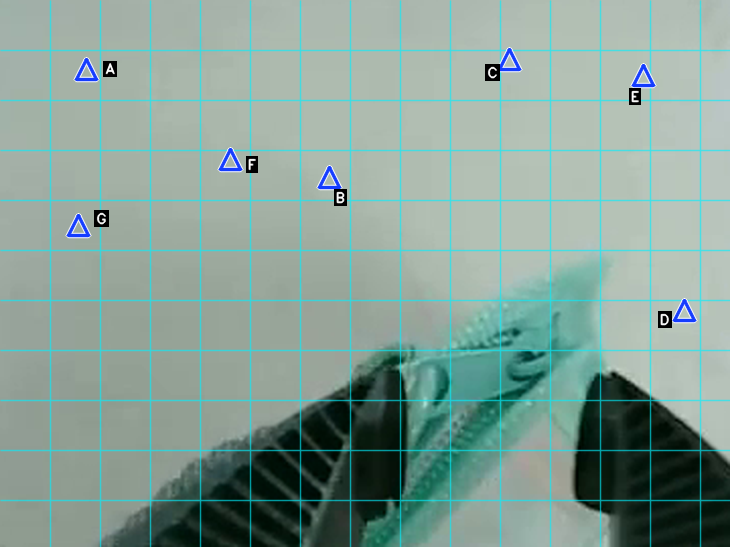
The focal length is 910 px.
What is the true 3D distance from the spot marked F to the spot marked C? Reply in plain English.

12.7 centimeters or so.

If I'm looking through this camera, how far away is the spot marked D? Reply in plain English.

Depth: 34.4 centimeters.

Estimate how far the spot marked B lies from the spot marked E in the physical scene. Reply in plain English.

Around 13.8 centimeters, point to point.

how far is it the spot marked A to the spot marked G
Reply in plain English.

About 7.3 centimeters, straight-line.

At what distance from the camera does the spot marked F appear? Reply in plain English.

Depth: 39.6 centimeters.

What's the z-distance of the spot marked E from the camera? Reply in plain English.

37.1 centimeters, roughly.

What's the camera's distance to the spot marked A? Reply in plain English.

The camera is 41.9 centimeters from the spot marked A.

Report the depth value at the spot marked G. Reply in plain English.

The depth is 39.9 centimeters.

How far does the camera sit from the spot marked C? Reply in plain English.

Around 38.4 centimeters.

